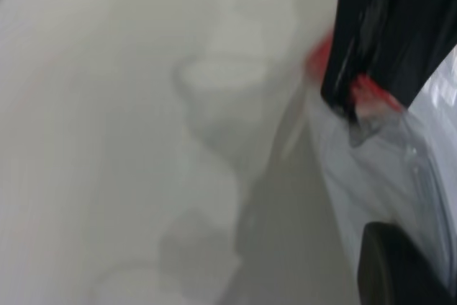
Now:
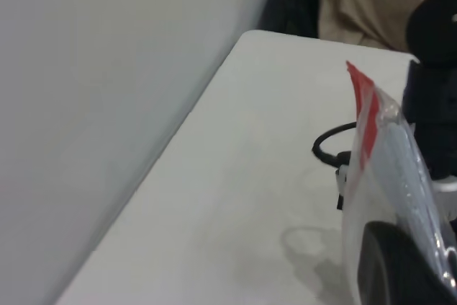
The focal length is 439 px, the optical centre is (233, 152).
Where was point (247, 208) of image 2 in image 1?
[177, 10]
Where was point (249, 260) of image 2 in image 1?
[181, 76]
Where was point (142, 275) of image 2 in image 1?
[26, 98]
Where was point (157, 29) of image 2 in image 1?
out of view
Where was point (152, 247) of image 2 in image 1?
[41, 63]
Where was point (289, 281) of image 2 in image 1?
[236, 99]
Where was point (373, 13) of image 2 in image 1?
out of view
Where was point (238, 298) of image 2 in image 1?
[166, 122]
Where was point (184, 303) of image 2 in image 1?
[89, 131]
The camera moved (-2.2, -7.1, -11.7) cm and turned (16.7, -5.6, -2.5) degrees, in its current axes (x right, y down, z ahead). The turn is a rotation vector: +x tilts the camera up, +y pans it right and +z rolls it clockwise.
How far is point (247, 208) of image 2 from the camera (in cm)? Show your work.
Same point in image 1: (177, 10)
Lens distortion: small
Without the rotation = (177, 10) rotated by (-16.7, 5.6, 2.5) degrees = (225, 142)
Parallax in y = 142 − 208 = -66 px
Pixels from centre = 142 − 152 = -10 px
Depth = (focal length × move down − pixels from centre × move ahead) / parallax = (439 × (-7.1) − (-10) × (-11.7)) / (-66) = (-3116.9 − 117) / (-66) = -3233.9 / (-66) = 49.0 cm
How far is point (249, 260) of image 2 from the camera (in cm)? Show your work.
Same point in image 1: (181, 76)
Lens distortion: small
Without the rotation = (181, 76) rotated by (-16.7, 5.6, 2.5) degrees = (225, 204)
Parallax in y = 204 − 260 = -56 px
Pixels from centre = 204 − 152 = 52 px
Depth = (focal length × move down − pixels from centre × move ahead) / parallax = (439 × (-7.1) − 52 × (-11.7)) / (-56) = (-3116.9 − (-608.4)) / (-56) = -2508.5 / (-56) = 44.8 cm
